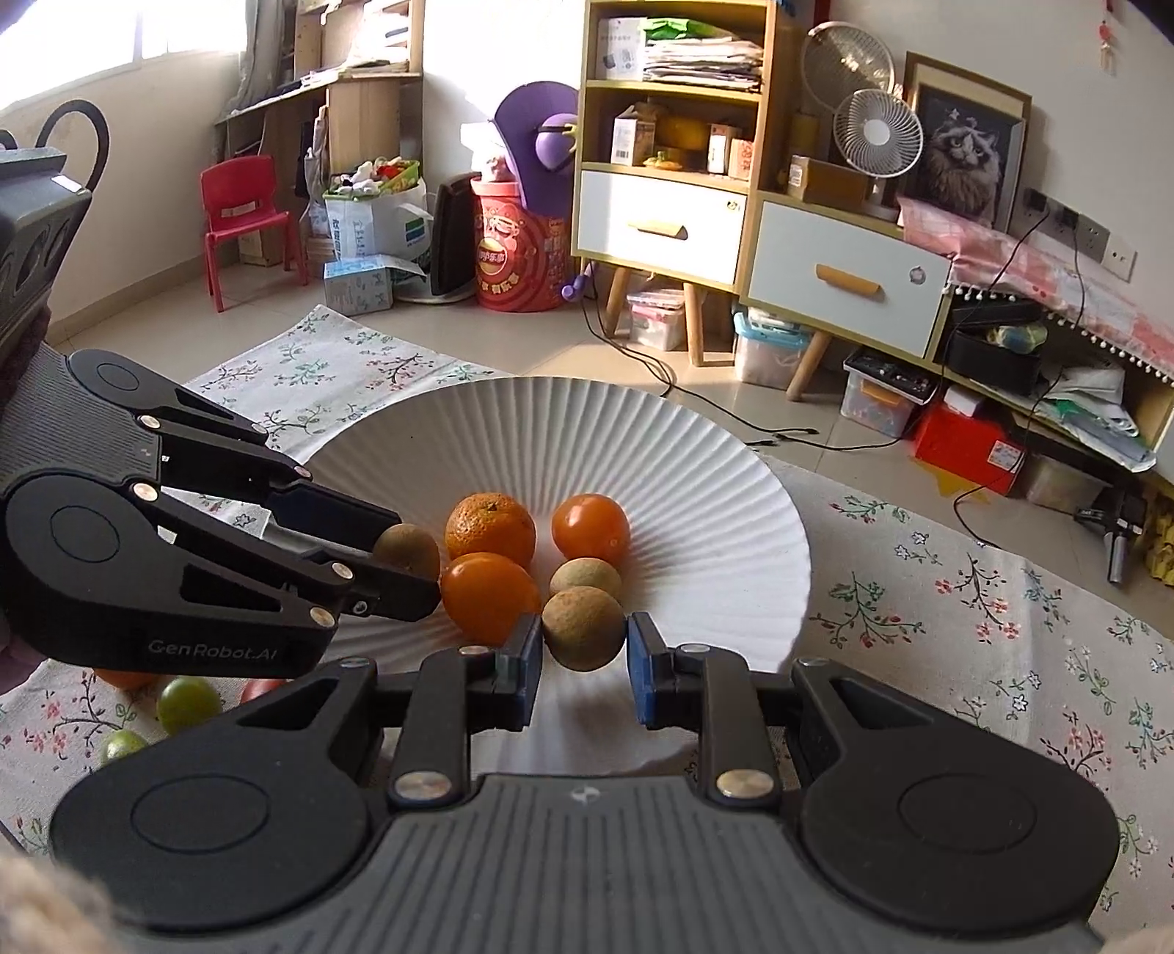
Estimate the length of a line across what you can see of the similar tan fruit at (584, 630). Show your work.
True size ≈ 2.3 cm
Edge pixels: (584, 586), (584, 671)
Apparent size = 671 - 586 = 85 px
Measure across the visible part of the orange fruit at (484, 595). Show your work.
True size ≈ 3.1 cm
Edge pixels: (454, 623), (519, 565)
Apparent size = √((519 - 454)² + (623 - 565)²) = 87 px
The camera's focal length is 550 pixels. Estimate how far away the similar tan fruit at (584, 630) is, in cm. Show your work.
Distance = focal length · true size / apparent size = 550 · 2.3 / 85 = 14.9 cm
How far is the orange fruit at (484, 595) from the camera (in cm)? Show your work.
Distance = focal length · true size / apparent size = 550 · 3.1 / 87 = 19.6 cm
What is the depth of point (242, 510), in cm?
24.5
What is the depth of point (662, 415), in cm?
26.1
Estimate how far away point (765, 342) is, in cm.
102.3
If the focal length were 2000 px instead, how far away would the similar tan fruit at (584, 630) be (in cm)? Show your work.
Distance = focal length · true size / apparent size = 2000 · 2.3 / 85 = 54.1 cm
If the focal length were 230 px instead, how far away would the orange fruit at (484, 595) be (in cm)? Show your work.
Distance = focal length · true size / apparent size = 230 · 3.1 / 87 = 8.2 cm
